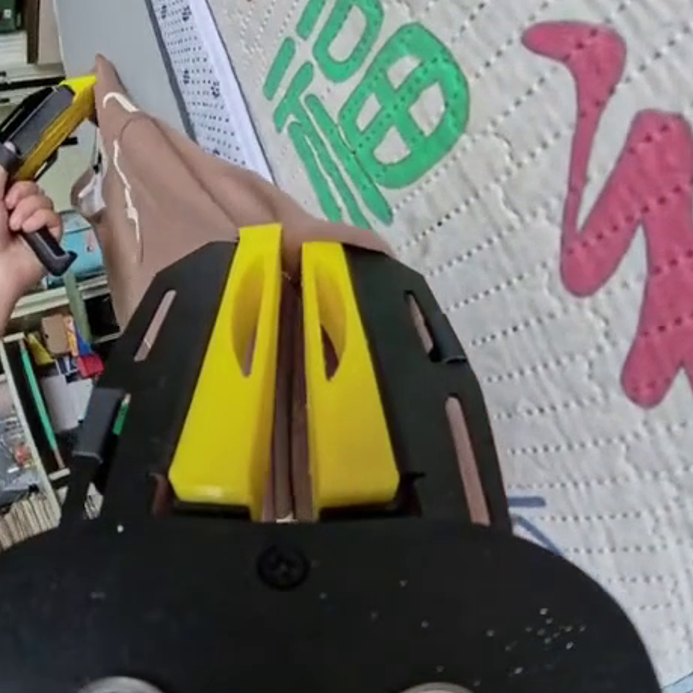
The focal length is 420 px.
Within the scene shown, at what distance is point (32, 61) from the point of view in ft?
3.645

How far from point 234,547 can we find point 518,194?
0.347ft

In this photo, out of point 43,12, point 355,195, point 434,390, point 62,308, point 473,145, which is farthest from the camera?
point 62,308

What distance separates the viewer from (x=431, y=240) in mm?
137

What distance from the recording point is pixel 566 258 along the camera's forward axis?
10.4 centimetres

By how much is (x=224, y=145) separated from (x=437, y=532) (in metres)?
0.216

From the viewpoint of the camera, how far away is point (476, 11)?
0.088 meters

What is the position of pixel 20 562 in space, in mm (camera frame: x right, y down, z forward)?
(-43, 33, 46)

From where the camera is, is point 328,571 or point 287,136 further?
point 287,136

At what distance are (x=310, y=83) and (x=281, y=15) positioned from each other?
0.037 meters

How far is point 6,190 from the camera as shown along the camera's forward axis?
9.85 inches

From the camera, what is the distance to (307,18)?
0.132 meters

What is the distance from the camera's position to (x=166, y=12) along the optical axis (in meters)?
0.205

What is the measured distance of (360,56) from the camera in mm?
124

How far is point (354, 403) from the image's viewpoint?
0.076 m

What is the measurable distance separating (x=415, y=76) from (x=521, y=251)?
0.062 meters

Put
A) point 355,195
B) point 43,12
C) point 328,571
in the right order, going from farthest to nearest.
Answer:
point 43,12 > point 355,195 > point 328,571

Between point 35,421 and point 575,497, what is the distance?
94.45 inches

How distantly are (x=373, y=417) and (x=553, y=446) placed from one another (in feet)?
0.277

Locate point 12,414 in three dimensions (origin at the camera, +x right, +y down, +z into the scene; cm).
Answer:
(-163.9, 43.7, 173.8)

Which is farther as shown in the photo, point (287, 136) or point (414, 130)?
point (287, 136)

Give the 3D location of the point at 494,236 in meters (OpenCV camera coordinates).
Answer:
(0.044, -0.031, 0.118)
